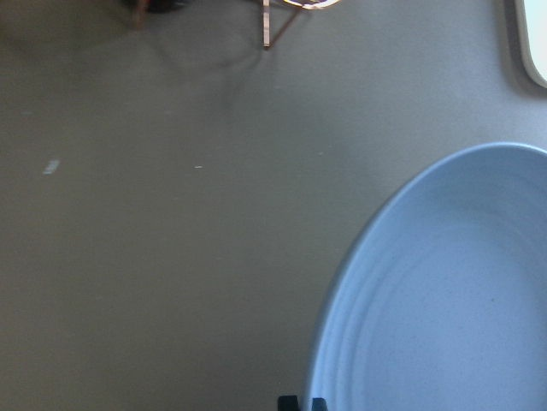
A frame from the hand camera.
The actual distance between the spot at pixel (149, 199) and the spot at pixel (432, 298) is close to 17.7 cm.
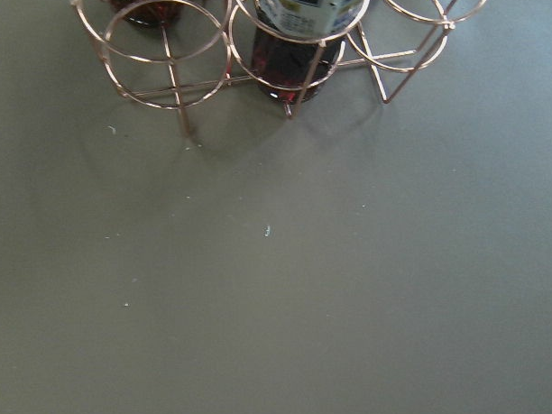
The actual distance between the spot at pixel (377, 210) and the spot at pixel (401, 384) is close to 14.0 cm.
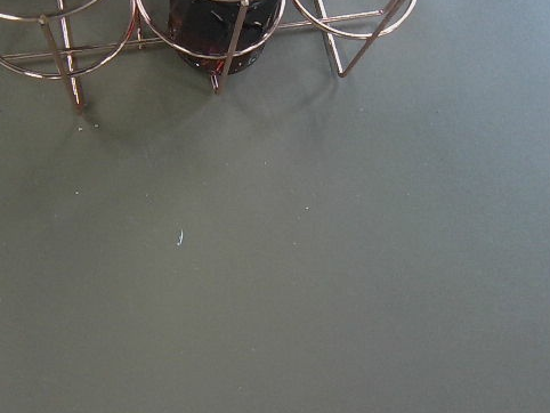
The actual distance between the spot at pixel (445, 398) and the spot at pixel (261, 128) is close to 21.2 cm.
